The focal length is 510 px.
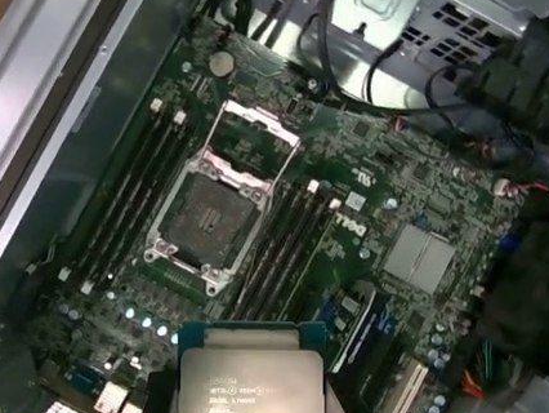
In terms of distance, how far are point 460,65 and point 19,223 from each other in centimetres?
34.0

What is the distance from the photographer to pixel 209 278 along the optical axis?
0.399 m

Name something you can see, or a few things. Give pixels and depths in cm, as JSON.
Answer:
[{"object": "socket", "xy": [210, 216], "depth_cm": 40.1}, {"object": "motherboard", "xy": [394, 180], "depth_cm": 41.7}]

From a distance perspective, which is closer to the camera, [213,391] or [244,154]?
[213,391]

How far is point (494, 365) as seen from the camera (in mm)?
385

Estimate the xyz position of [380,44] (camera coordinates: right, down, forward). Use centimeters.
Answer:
(6.8, -10.4, 33.2)

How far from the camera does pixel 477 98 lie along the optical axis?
1.189ft

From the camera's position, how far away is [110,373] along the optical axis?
0.390 m

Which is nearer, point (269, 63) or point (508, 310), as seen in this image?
point (508, 310)

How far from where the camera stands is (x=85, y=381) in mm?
385

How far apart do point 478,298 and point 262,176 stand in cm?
19.7

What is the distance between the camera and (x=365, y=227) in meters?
0.415

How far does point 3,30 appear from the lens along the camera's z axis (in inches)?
15.94

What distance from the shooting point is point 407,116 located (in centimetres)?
42.9

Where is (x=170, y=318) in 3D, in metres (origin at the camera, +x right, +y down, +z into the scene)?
(-0.082, 0.087, 0.399)

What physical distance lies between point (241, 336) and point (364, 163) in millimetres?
282

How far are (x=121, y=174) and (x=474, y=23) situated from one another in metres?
0.277

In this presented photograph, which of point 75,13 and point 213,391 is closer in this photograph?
point 213,391
